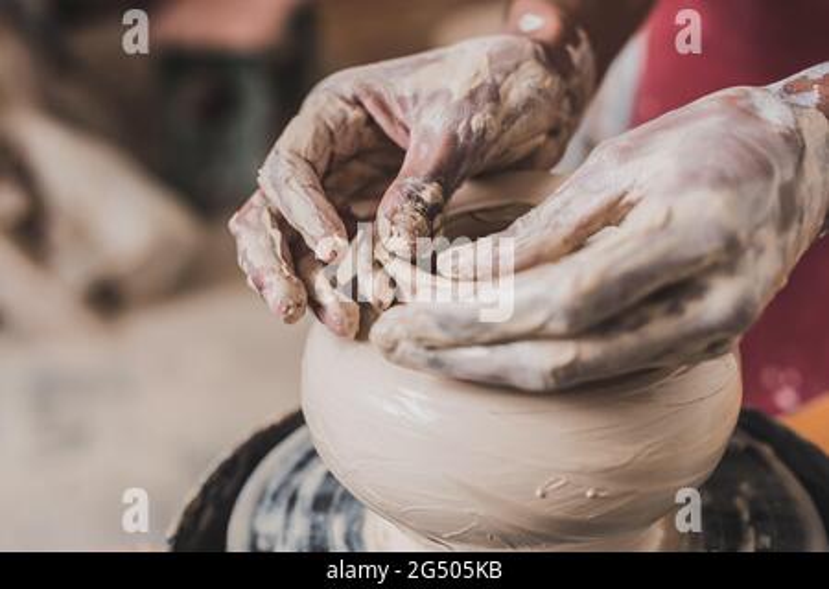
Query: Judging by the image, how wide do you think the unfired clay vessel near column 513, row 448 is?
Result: 17.0 centimetres
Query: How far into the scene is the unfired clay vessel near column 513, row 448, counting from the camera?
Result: 62.3 centimetres
